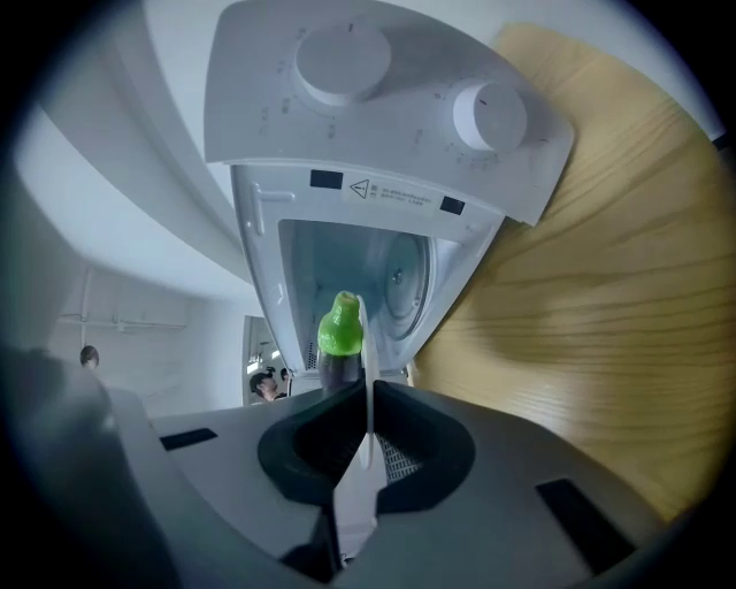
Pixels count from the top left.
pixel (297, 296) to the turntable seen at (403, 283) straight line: 20 centimetres.
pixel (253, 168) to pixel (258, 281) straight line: 11 centimetres.
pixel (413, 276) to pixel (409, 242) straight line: 7 centimetres.
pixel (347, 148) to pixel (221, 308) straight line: 279 centimetres.
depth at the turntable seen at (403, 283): 33 centimetres.
